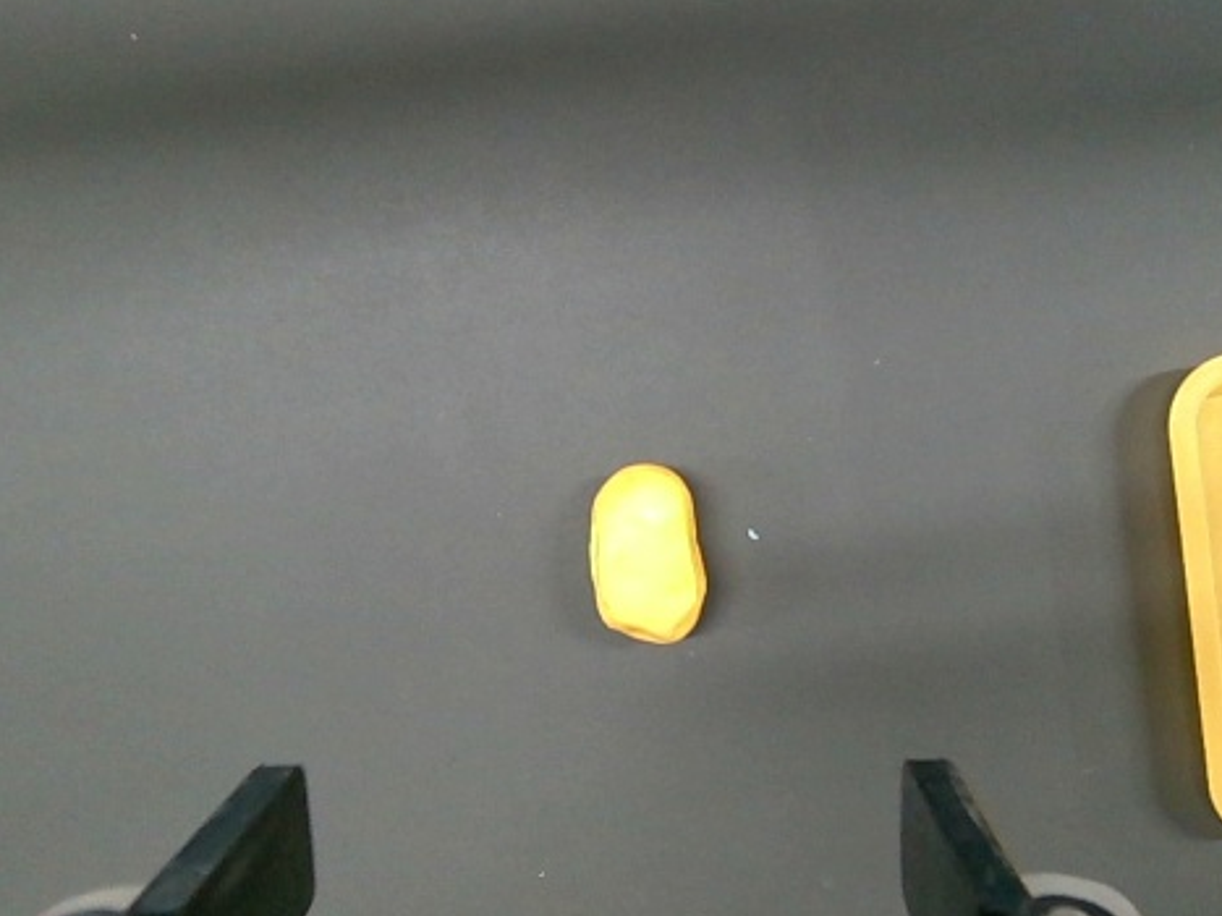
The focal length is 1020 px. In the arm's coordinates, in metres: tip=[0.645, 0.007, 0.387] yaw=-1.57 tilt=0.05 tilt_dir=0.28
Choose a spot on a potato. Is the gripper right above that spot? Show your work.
Potato: pixel (647, 553)
Where the gripper would land: (663, 544)
Error right in the image ≈ -0.008 m
Error up in the image ≈ -0.004 m
Image right, in the arm's axes = (cos(yaw), sin(yaw)) = (cos(-1.57), sin(-1.57)) = (0.001, -1.000)
Image up, in the arm's axes = (-sin(yaw), cos(yaw)) = (1.000, 0.001)
Move = error right · image right + error up · image up = -0.008 · (0.001, -1.000) + (-0.004) · (1.000, 0.001) = (-0.004, 0.008) m
New position = tip + move = (0.645, 0.007) + (-0.004, 0.008) = (0.641, 0.015) m
Distance to move = √((-0.004)² + 0.008²) = 0.009 m
Lined up (within 0.02 m)? 0.009 < 0.02, so yes
